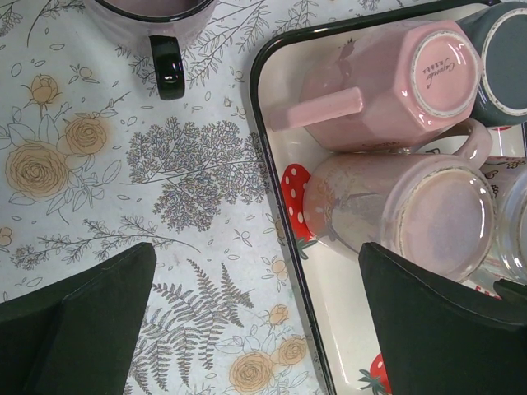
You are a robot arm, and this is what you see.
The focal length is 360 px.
Sweeping across the picture rightward, which of the handle @ 164,43 or the mauve mug @ 389,90 gets touched first?
Answer:
the handle
With x increasing to the right across the image, is the x-coordinate of the mauve mug @ 389,90 greater than that of the handle @ 164,43?
Answer:
yes
